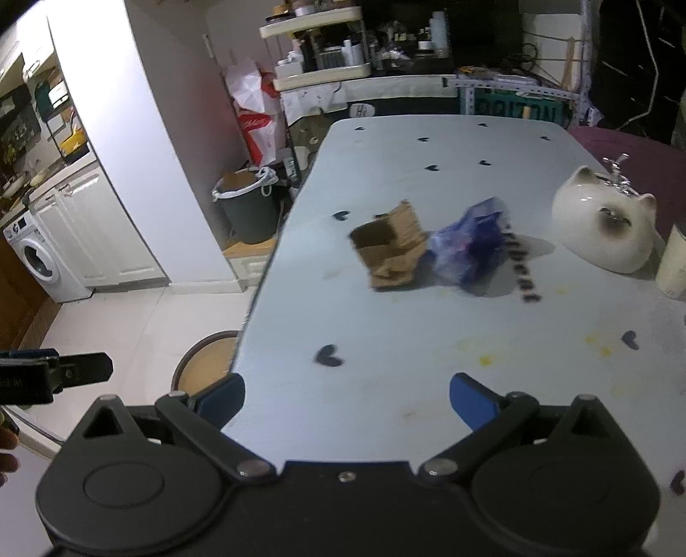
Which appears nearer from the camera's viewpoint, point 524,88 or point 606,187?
point 606,187

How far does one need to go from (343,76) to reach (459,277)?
2.806 feet

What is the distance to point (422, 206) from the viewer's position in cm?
48.4

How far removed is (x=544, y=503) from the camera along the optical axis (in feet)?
0.129

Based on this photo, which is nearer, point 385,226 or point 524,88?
point 385,226

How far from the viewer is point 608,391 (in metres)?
0.242

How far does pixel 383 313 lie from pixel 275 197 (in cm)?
105.6

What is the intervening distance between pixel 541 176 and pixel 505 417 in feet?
2.035

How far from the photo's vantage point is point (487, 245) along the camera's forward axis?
36.9cm

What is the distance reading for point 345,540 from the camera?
0.038 meters

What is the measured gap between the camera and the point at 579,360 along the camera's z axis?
0.898 feet

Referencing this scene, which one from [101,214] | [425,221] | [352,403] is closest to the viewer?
[352,403]

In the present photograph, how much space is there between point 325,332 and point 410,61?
90.6cm

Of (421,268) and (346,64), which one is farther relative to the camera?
(346,64)

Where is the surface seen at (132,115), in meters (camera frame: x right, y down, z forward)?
(-0.793, -0.662, 0.819)

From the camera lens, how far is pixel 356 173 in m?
0.590

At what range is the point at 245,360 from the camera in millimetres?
340

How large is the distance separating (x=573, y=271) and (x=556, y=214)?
3.57 inches

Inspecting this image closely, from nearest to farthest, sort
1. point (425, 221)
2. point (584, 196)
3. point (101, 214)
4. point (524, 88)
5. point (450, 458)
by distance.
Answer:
point (450, 458) < point (584, 196) < point (425, 221) < point (524, 88) < point (101, 214)

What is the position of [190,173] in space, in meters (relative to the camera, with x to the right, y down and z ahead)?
(-0.618, -0.478, 1.055)

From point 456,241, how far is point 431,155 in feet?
1.204

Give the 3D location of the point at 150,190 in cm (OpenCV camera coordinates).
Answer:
(-82.7, -44.3, 107.9)

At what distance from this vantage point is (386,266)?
1.237 feet
